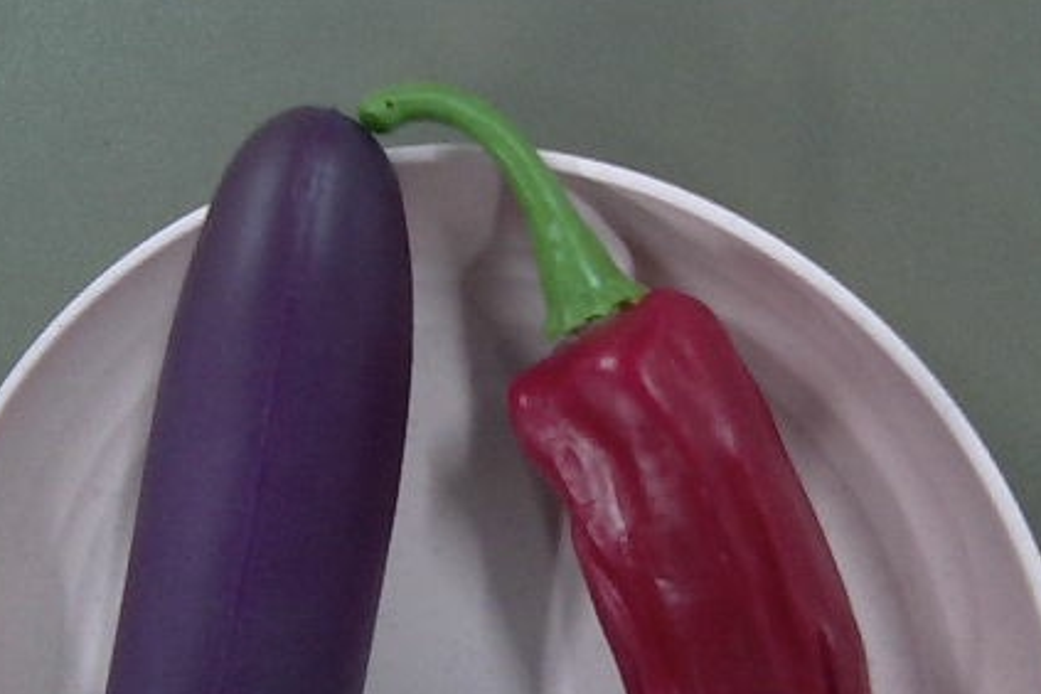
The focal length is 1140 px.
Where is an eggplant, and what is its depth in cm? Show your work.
Pixel: (279, 422)
Opposite edges: (136, 518), (386, 562)
Apparent span = √((386 − 136)² + (562 − 518)²) = 254 px
Physical span ≈ 3.7 cm
Depth = focal length × physical span / apparent span = 1140 × 3.7 / 254 = 16.6 cm
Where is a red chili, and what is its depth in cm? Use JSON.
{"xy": [646, 422], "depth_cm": 16.1}
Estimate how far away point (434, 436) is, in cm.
20.9
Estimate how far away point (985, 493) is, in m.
0.17
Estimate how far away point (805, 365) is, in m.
0.19
